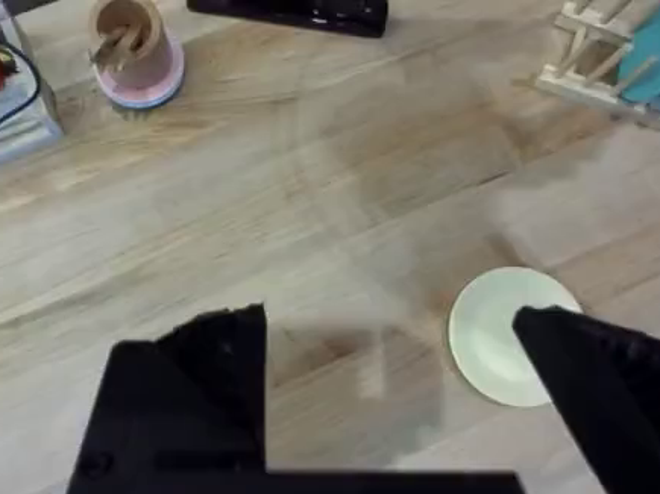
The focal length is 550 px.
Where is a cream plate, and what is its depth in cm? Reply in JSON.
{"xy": [510, 288], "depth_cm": 46.2}
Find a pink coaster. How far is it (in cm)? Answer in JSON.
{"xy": [140, 99], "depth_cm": 48.2}
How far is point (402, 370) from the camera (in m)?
0.456
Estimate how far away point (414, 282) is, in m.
0.470
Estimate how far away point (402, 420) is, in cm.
44.8
